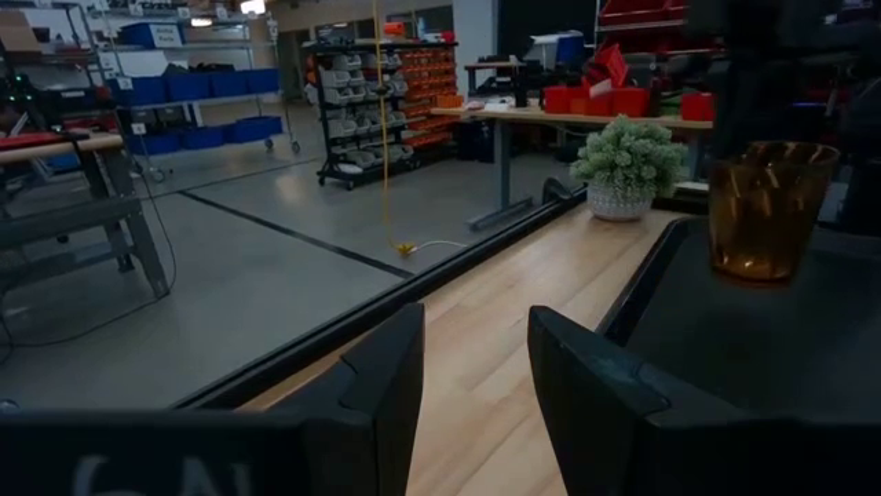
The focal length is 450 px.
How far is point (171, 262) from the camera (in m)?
2.620
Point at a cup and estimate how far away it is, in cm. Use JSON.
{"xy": [768, 185], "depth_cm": 37.5}
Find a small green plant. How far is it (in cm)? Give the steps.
Location: (631, 160)
Endpoints: (587, 138), (681, 179)
Size in pixels = sqrt((681 - 587)^2 + (179 - 138)^2) = 103 px
Real size: about 14.1 cm
Distance from the camera = focal length * real size / size in pixels = 450 * 14.1 / 103 = 61.6 cm
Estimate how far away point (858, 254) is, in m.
0.502
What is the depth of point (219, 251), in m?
2.730
